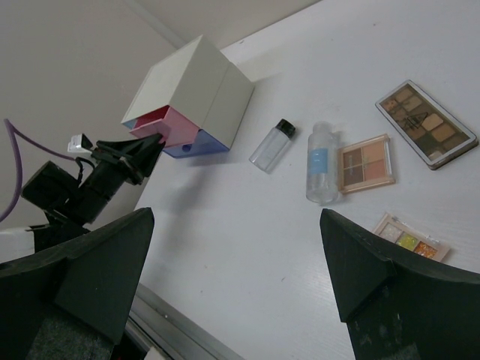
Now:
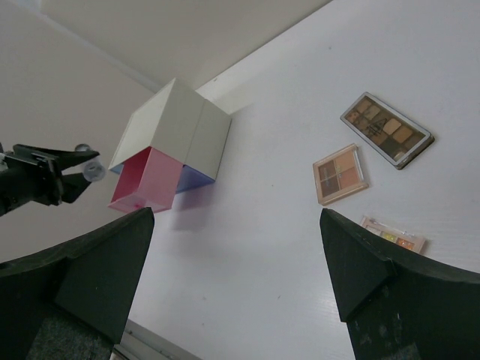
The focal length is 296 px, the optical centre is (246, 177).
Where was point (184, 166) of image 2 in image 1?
[200, 130]
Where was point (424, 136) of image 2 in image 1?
[468, 138]
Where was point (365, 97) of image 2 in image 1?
[407, 85]
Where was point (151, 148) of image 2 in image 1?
[168, 107]
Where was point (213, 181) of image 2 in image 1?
[227, 149]
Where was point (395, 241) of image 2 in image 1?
[416, 244]
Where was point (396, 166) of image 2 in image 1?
[430, 165]
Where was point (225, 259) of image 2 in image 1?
[231, 232]
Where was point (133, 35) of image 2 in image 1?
out of view
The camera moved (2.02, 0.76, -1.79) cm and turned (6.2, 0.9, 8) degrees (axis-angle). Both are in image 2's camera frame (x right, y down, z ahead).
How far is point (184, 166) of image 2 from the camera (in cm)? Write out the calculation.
Match in image 1: (200, 130)
Lens distortion: small
With the camera's turn undone = (200, 130) rotated by (-6.2, -0.9, -8) degrees = (192, 169)
Disparity in x = 192 - 184 = 8 px, too small to triangulate
Estimated depth ≈ 60.1 cm
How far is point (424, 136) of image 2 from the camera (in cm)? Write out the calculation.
Match in image 1: (468, 138)
Lens distortion: small
With the camera's turn undone = (468, 138) rotated by (-6.2, -0.9, -8) degrees = (453, 141)
Disparity in x = 453 - 424 = 29 px
Pixels from centre = 453 - 246 = 207 px
Depth = (focal length * move right - pixels from centre * move ahead) / disparity = (296 * 2.02 - 207 * (-1.79)) / 29 = (597.92 - (-370.53)) / 29 = 968.45 / 29 = 33.4 cm
